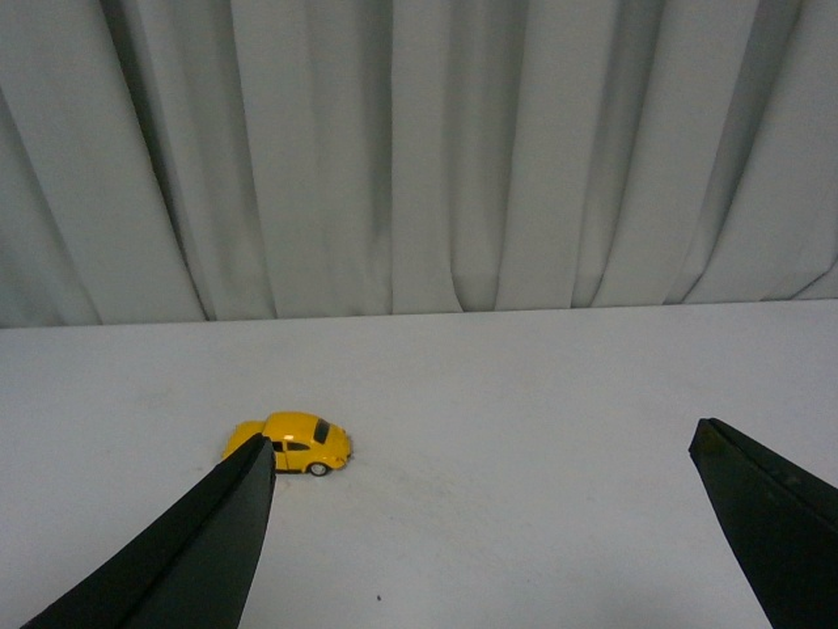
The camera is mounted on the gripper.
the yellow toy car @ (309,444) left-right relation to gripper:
Left.
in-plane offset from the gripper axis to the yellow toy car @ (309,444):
0.09 m to the left; 0.20 m down.
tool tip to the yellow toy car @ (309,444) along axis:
0.21 m.
